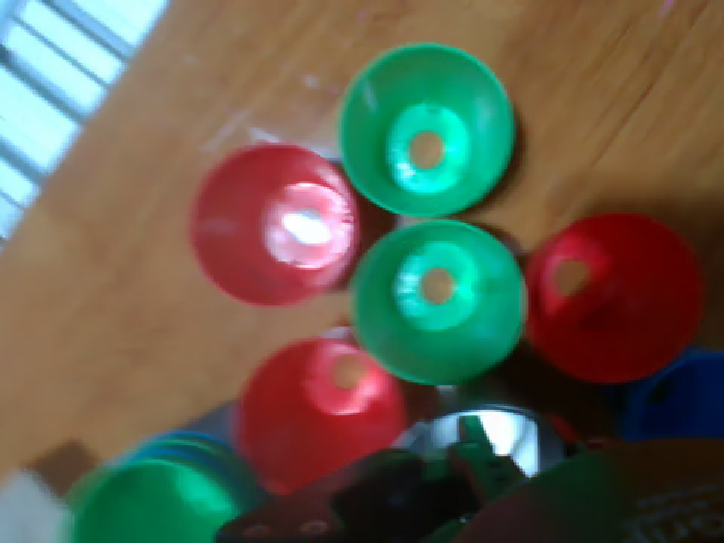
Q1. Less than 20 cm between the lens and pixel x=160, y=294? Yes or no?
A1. No

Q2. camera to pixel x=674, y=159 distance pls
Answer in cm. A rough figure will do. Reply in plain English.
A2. The camera sees pixel x=674, y=159 at a depth of 38 cm.

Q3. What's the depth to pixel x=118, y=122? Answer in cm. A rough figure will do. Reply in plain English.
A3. Pixel x=118, y=122 is at a depth of 41 cm.

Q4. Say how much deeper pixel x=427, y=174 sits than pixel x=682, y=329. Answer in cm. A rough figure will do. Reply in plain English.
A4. Seen from the camera, pixel x=427, y=174 lies further off than pixel x=682, y=329 by about 9 cm.

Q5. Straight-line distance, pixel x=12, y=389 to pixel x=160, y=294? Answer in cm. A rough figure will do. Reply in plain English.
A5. The 3D distance between pixel x=12, y=389 and pixel x=160, y=294 comes to 11 cm.

